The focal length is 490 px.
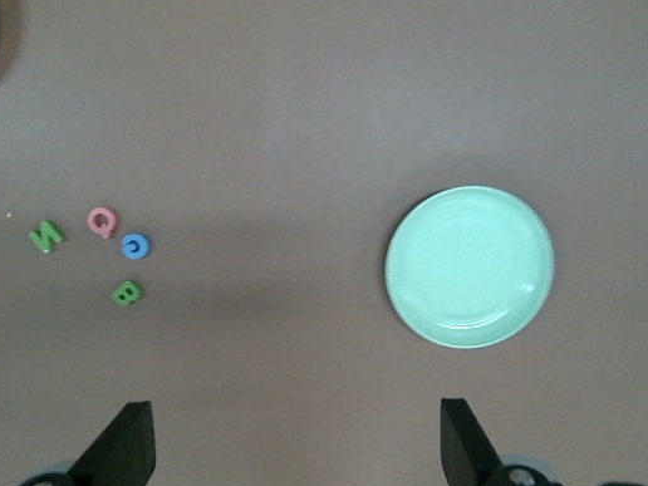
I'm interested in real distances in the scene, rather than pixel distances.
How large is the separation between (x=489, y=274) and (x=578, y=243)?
0.384 ft

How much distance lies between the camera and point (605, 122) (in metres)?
0.571

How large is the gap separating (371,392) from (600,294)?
31.6 centimetres

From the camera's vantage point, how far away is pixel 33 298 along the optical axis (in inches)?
24.18

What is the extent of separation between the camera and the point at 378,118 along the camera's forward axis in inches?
22.60

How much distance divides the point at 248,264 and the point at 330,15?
31.1 centimetres

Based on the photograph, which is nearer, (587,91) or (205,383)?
(587,91)

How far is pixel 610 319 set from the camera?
610 millimetres

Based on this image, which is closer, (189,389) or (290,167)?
(290,167)

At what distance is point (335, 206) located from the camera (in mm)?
592

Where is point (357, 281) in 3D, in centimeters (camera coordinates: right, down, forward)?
(4.1, 4.8, 60.7)

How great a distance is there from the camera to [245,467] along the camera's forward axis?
649 millimetres

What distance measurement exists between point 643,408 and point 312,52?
2.032 ft

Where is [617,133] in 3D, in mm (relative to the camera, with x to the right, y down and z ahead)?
(352, -131, 573)

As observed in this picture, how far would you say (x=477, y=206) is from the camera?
1.921 feet

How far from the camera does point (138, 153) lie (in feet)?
1.913

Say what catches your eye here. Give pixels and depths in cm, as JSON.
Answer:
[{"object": "mint plate", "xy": [470, 265], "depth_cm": 59.8}]
